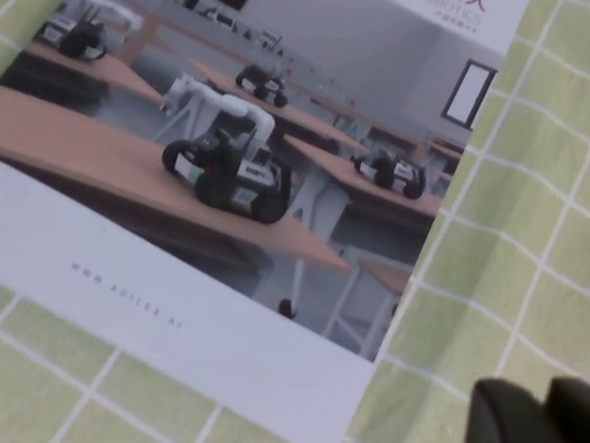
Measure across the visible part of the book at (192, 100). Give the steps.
Real size ≈ 21.8 cm
Endpoints: (44, 21), (430, 228)
Size in pixels = √((430 − 44)² + (228 − 21)²) = 438 px
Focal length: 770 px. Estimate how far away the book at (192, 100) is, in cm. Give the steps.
Depth = focal length × real size / size in pixels = 770 × 21.8 / 438 = 38.3 cm
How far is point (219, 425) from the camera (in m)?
0.32
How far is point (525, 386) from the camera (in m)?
0.34
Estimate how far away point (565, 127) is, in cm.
40.9
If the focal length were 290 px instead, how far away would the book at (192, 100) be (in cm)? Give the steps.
Depth = focal length × real size / size in pixels = 290 × 21.8 / 438 = 14.4 cm
